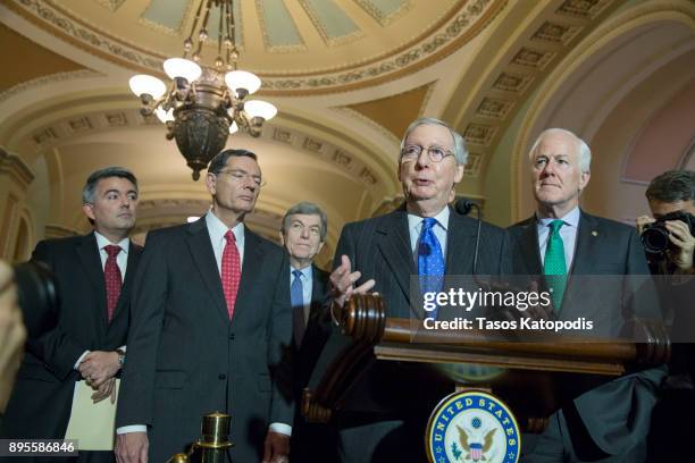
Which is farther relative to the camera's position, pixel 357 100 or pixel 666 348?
pixel 357 100

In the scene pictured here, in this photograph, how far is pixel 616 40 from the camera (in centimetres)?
595

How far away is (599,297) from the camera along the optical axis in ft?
5.41

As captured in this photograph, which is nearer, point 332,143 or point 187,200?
point 332,143

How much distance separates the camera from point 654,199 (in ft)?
7.91

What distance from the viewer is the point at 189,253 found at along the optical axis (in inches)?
90.0

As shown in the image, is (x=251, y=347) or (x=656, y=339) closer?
(x=656, y=339)

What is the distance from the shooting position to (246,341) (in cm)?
221

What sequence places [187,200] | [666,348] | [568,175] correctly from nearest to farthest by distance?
[666,348], [568,175], [187,200]

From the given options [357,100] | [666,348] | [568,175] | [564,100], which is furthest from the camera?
[357,100]

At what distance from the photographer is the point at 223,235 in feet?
7.95

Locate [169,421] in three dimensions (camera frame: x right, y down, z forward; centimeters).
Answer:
(-59, 64, 205)

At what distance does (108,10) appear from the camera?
7.95 metres

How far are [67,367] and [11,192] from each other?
22.2ft

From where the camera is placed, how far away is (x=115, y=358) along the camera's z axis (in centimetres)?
233

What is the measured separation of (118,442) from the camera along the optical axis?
198cm

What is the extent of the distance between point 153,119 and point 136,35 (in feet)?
4.48

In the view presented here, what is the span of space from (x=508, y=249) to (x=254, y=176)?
1.13 metres

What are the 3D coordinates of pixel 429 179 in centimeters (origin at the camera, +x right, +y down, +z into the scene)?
(24, -15, 177)

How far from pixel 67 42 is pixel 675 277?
798 cm

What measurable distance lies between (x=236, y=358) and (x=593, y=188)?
5.82 metres

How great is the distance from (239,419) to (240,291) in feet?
1.50

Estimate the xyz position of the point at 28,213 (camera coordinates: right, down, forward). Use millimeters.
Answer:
(-5304, -293, 10227)
